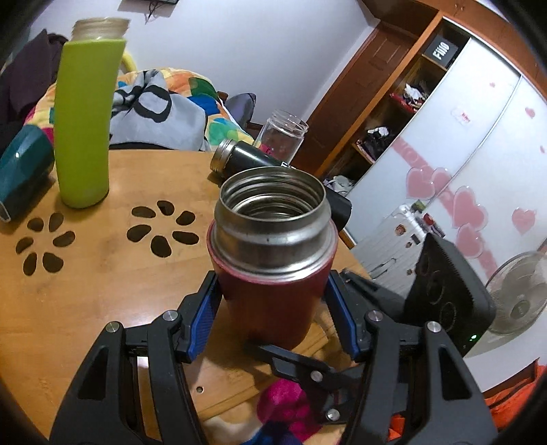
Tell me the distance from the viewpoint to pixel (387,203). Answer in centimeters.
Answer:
128 cm
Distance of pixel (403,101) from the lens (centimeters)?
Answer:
110 cm
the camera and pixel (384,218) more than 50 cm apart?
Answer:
Yes
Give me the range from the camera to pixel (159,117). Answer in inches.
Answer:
15 in
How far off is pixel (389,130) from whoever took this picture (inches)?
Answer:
56 in
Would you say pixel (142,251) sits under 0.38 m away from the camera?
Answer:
Yes
